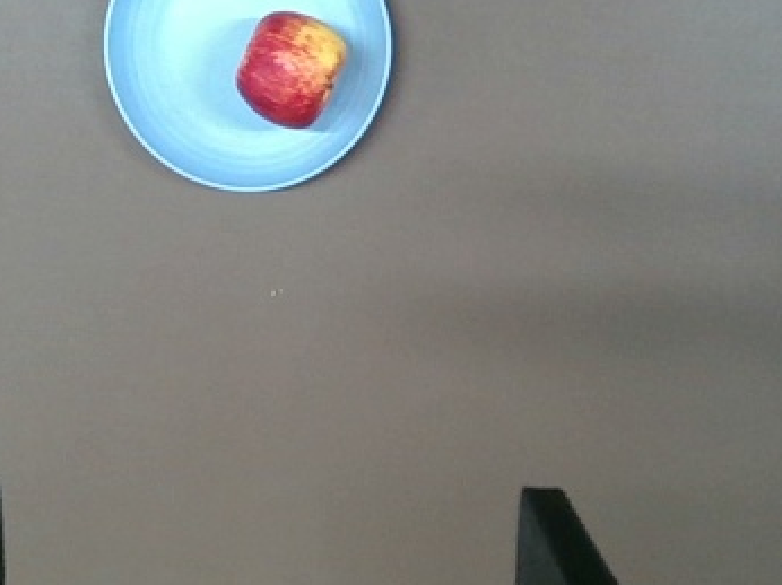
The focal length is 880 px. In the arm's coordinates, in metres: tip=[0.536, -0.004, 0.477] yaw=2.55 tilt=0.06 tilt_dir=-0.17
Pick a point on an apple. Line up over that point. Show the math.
Apple: at (292, 62)
Spot straight below the gripper: (337, 217)
Offset right in the picture ≈ -0.025 m
Offset up in the picture ≈ 0.110 m
Picture right, in the arm's axes = (cos(yaw), sin(yaw)) = (cos(2.55), sin(2.55)) = (-0.830, 0.558)
Picture up, in the arm's axes = (-sin(yaw), cos(yaw)) = (-0.558, -0.830)
Move = offset right × picture right + offset up × picture up = -0.025 × (-0.830, 0.558) + 0.110 × (-0.558, -0.830) = (-0.041, -0.105) m
Goal = tip + move = (0.536, -0.004) + (-0.041, -0.105) = (0.495, -0.109) m
Distance to move = √((-0.041)² + (-0.105)²) = 0.113 m
Lined up to begin with (within 0.02 m)? 0.113 ≥ 0.02, so no
